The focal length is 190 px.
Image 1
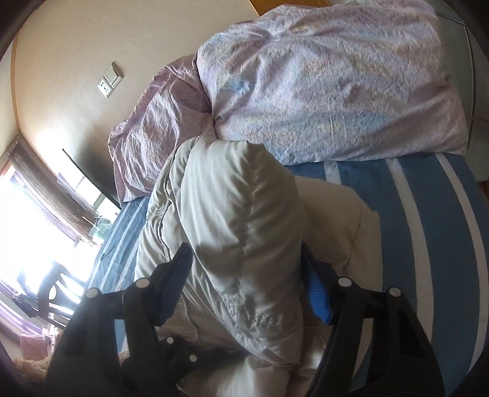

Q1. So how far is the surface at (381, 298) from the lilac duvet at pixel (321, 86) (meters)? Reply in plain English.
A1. About 0.295 m, straight-line.

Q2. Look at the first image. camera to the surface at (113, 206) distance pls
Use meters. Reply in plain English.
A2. Estimated at 1.083 m.

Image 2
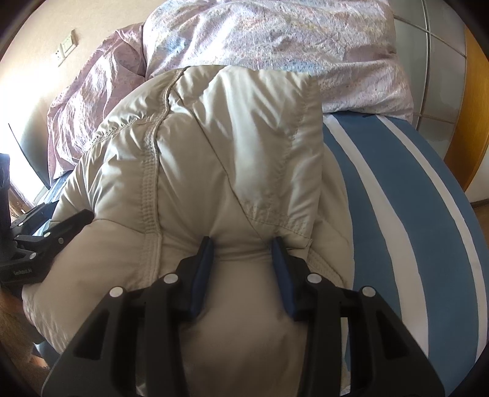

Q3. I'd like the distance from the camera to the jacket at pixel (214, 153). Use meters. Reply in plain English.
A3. It's about 0.113 m away.

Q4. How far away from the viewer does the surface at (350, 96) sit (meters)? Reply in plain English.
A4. Close to 0.263 m.

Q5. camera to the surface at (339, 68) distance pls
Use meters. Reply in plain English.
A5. Maybe 0.226 m.

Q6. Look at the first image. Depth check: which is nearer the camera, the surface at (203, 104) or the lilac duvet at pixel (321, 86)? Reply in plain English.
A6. It's the lilac duvet at pixel (321, 86).

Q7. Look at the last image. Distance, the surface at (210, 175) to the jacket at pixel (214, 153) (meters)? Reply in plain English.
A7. I'd say 0.014 m.

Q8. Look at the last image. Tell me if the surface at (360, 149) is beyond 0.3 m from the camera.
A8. no

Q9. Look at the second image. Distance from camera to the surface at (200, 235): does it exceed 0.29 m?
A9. no

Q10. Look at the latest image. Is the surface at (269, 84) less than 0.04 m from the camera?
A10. no

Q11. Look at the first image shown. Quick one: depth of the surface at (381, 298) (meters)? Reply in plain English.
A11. 0.060 m from the camera.

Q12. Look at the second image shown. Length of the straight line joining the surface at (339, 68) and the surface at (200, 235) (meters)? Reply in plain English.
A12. About 0.328 m, straight-line.

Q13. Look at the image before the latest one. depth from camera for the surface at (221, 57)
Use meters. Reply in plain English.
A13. It's 0.291 m away.

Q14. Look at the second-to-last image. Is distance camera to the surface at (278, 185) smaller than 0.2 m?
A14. yes

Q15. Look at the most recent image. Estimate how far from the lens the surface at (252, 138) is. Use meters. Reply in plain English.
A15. It's 0.106 m away.

